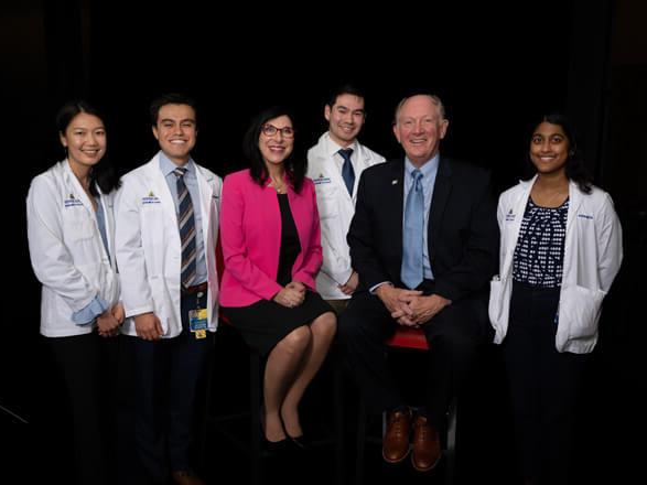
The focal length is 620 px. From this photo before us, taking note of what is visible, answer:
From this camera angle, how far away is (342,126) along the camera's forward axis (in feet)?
9.53

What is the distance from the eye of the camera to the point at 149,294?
2.34 meters

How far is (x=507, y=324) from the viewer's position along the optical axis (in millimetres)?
2374

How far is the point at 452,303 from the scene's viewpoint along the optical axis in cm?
236

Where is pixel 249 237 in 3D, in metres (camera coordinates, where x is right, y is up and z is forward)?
(-0.29, 0.02, 2.43)

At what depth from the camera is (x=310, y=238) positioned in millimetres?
2573

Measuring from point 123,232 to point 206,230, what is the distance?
31cm

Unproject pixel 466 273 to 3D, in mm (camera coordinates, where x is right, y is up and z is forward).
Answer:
(541, -119, 2346)

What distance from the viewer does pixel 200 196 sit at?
249 centimetres

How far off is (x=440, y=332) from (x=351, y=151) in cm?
112

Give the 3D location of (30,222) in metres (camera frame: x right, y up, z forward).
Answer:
(-1.03, 0.07, 2.20)

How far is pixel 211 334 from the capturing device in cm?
255

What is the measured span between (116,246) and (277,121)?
77 centimetres

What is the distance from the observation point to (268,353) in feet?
7.77

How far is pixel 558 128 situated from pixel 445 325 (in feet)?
2.83

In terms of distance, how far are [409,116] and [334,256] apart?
2.57ft

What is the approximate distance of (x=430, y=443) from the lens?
7.59ft

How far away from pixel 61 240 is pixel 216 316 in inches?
25.5
